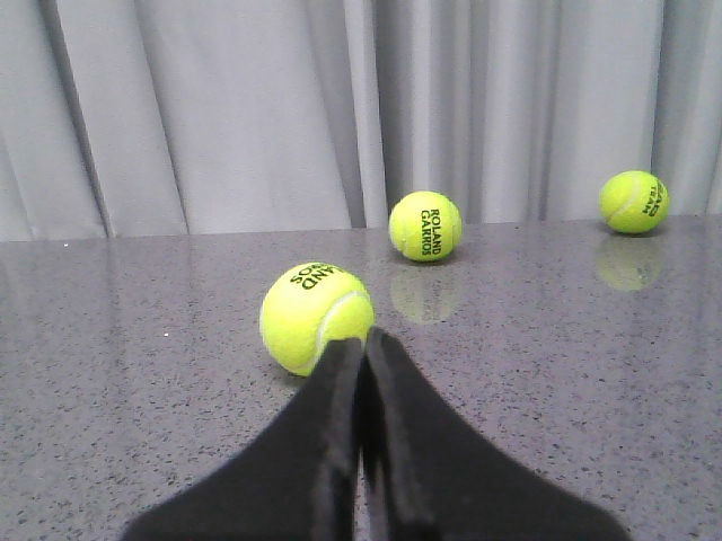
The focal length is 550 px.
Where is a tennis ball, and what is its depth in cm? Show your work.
Position in the image: (317, 304)
Edges: (264, 343), (362, 283)
Span in the image = √((362 - 264)² + (343 - 283)²) = 115 px
Actual span ≈ 6.7 cm
Distance from the camera = focal length · actual span / span in the image = 550 · 6.7 / 115 = 32.0 cm
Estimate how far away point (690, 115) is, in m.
0.628
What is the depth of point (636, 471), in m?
0.245
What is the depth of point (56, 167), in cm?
64.7
